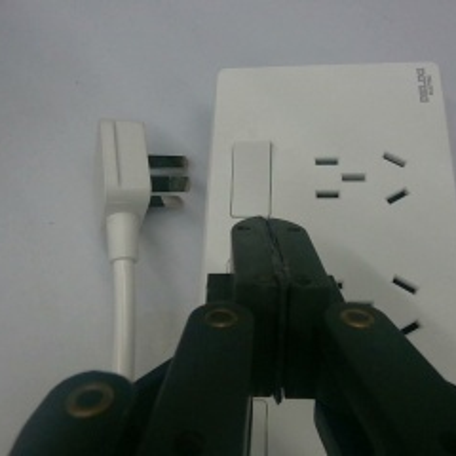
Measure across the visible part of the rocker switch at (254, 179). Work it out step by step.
True span ≈ 1.3 cm
Opposite edges: (232, 179), (270, 179)
Span in pixels = 270 - 232 = 38 px
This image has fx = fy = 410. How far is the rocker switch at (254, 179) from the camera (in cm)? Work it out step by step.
Depth = focal length × true span / span in pixels = 410 × 1.3 / 38 = 14.0 cm
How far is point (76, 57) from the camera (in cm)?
20.4
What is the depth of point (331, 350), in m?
0.07
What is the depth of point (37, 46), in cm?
21.0
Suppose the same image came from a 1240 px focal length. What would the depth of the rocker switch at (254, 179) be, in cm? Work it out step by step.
Depth = focal length × true span / span in pixels = 1240 × 1.3 / 38 = 42.4 cm
